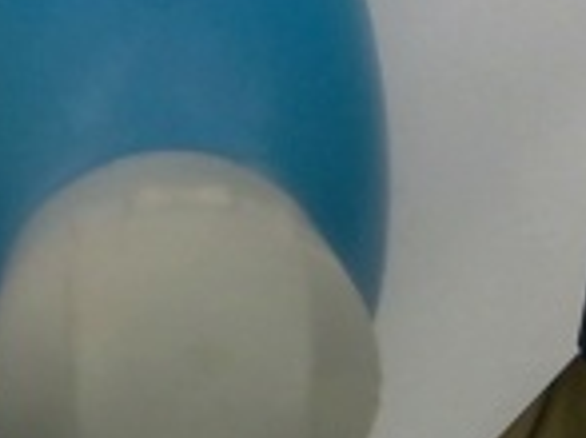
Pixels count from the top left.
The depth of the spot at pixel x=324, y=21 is 9.3 cm.
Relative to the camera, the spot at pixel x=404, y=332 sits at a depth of 30.5 cm.
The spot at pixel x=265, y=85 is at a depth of 8.3 cm.
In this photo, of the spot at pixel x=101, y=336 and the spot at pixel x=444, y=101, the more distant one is the spot at pixel x=444, y=101.
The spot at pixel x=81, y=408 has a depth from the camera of 6.2 cm.
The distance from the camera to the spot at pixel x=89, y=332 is 6.3 cm.
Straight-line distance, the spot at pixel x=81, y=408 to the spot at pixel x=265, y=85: 3.6 cm.
